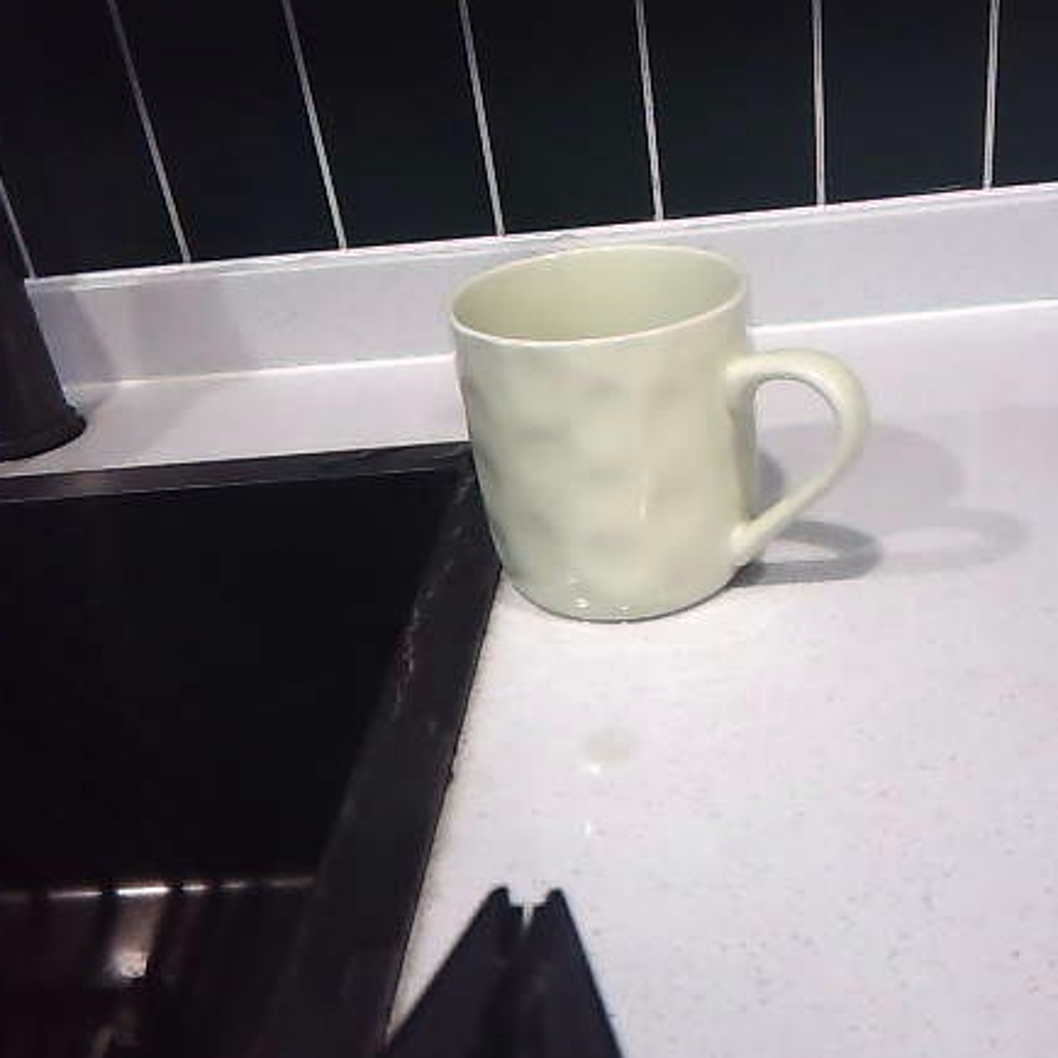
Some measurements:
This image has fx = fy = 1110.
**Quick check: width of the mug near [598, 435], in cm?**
11.3 cm

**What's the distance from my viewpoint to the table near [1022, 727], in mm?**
275 mm

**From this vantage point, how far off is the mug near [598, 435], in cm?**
29.7 cm

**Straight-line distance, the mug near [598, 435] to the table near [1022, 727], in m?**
0.131 m

